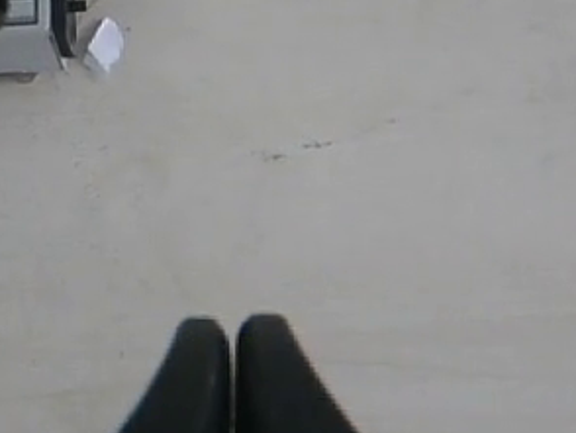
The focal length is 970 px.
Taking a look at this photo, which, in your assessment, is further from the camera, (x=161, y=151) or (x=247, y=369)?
(x=161, y=151)

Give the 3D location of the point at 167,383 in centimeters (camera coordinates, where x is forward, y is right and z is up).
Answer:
(10.0, -1.2, -1.7)

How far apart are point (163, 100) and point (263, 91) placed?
3.6 centimetres

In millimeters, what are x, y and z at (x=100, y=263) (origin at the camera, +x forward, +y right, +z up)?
(321, -62, -16)

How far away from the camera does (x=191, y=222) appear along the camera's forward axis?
326 millimetres

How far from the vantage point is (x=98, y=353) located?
0.314 m

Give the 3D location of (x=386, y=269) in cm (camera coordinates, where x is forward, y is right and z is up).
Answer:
(32.6, 3.2, -1.7)

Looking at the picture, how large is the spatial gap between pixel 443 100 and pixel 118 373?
0.475ft

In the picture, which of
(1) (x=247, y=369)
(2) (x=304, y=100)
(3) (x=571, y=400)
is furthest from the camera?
(2) (x=304, y=100)

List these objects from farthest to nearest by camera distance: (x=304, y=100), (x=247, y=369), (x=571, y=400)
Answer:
(x=304, y=100)
(x=571, y=400)
(x=247, y=369)

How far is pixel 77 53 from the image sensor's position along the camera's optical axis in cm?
34.1

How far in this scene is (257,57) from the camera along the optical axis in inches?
13.55

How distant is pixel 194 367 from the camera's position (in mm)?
103

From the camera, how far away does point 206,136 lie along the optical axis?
335 mm

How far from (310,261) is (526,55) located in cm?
10.9

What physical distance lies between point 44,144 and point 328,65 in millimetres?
104

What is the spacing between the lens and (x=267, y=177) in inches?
13.08

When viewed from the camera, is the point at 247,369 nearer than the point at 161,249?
Yes

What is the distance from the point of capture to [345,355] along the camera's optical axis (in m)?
0.317

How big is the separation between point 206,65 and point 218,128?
2.4cm

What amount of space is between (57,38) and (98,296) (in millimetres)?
86

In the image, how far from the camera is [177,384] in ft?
0.326
